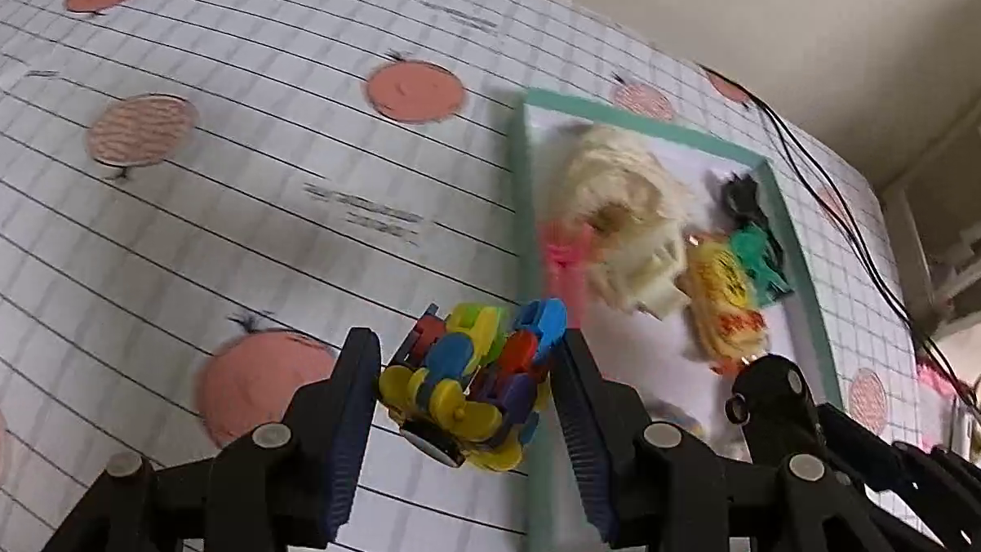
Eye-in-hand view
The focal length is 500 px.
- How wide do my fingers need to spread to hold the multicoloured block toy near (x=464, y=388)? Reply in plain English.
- The breadth of the multicoloured block toy near (x=464, y=388) is about 0.035 meters.
